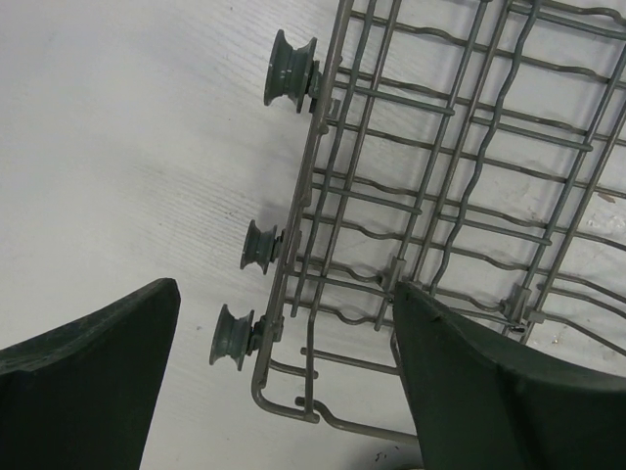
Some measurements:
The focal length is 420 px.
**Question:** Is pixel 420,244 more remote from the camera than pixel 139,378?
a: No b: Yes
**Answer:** b

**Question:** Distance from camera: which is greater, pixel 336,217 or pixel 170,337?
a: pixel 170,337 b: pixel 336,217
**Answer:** b

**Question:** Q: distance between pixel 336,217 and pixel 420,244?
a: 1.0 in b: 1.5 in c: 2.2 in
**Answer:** c

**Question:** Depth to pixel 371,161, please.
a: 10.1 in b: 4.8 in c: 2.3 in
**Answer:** a

